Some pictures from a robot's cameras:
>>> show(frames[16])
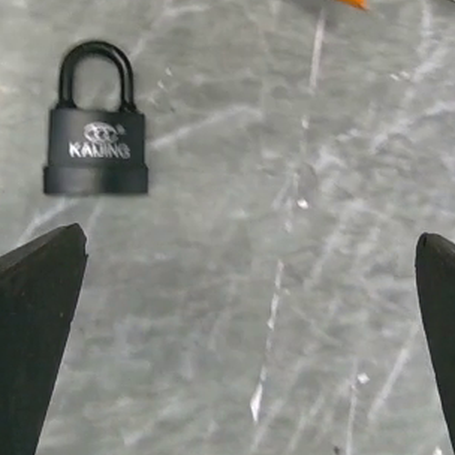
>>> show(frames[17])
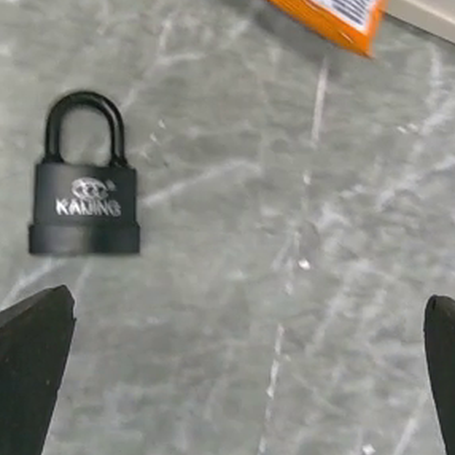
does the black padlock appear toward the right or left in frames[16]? left
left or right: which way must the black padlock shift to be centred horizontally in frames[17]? right
